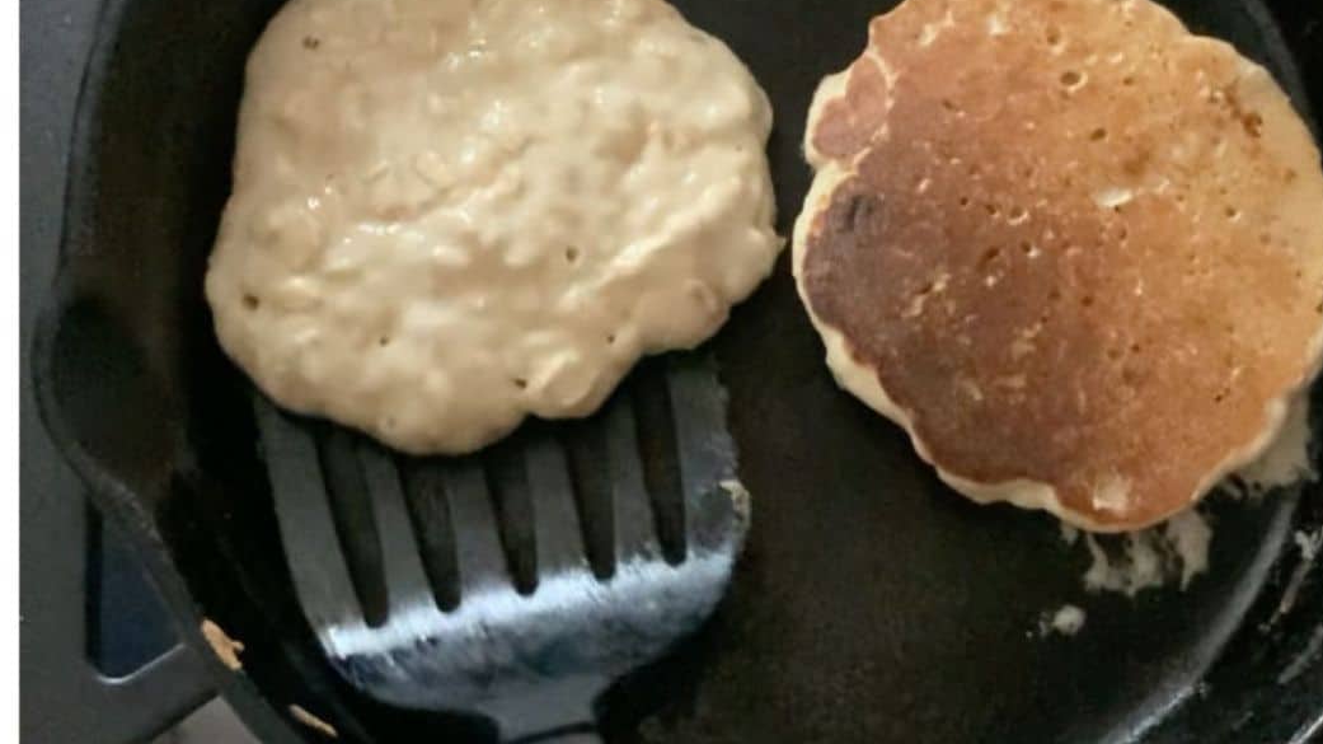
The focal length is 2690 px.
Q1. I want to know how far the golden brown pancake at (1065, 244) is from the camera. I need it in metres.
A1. approximately 0.497 metres

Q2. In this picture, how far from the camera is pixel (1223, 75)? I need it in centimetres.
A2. approximately 50.8 centimetres

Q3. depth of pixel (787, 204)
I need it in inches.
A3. approximately 20.4 inches

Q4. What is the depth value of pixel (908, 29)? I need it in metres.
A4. approximately 0.508 metres

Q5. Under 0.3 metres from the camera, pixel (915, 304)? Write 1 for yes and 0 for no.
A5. 0

